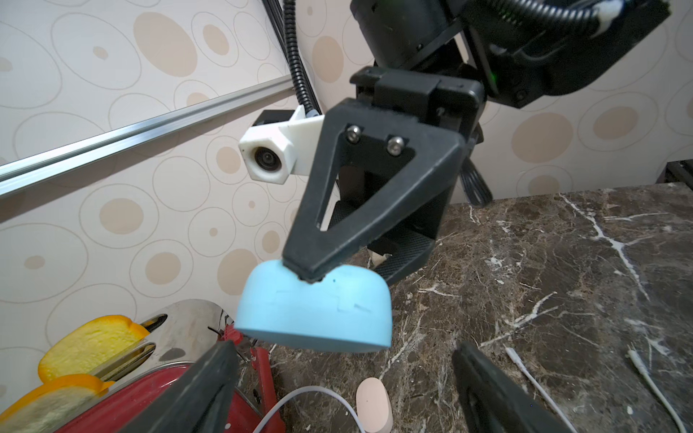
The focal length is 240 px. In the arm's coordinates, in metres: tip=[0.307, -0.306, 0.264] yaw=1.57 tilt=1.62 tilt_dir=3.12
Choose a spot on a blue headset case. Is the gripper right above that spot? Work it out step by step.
Blue headset case: at (314, 315)
Going straight down, the gripper lands at: (343, 353)
Offset right in the image ≈ 0.001 m
Offset up in the image ≈ -0.006 m, ignoring height (the point only appears above the landing spot because of the viewpoint)
Image right, in the arm's axes = (cos(yaw), sin(yaw)) = (cos(1.57), sin(1.57)) = (0.001, 1.000)
Image up, in the arm's axes = (-sin(yaw), cos(yaw)) = (-1.000, 0.001)
Move = offset right × image right + offset up × image up = 0.001 × (0.001, 1.000) + (-0.006) × (-1.000, 0.001) = (0.006, 0.001) m
Target = tip + move = (0.307, -0.306) + (0.006, 0.001) = (0.313, -0.305) m
Distance to move = √(0.006² + 0.001²) = 0.006 m
Lined up (within 0.02 m)? 0.006 < 0.02, so yes
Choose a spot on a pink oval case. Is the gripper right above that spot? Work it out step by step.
Pink oval case: at (373, 404)
Going straight down, the gripper lands at: (343, 353)
Offset right in the image ≈ -0.059 m, ignoring height (the point only appears right of the landing spot because of the viewpoint)
Offset up in the image ≈ 0.119 m, ignoring height (the point only appears below the landing spot because of the viewpoint)
Image right, in the arm's axes = (cos(yaw), sin(yaw)) = (cos(1.57), sin(1.57)) = (0.001, 1.000)
Image up, in the arm's axes = (-sin(yaw), cos(yaw)) = (-1.000, 0.001)
Move = offset right × image right + offset up × image up = -0.059 × (0.001, 1.000) + 0.119 × (-1.000, 0.001) = (-0.119, -0.059) m
Target = tip + move = (0.307, -0.306) + (-0.119, -0.059) = (0.188, -0.365) m
Distance to move = √((-0.119)² + (-0.059)²) = 0.133 m
Lined up (within 0.02 m)? 0.133 ≥ 0.02, so no
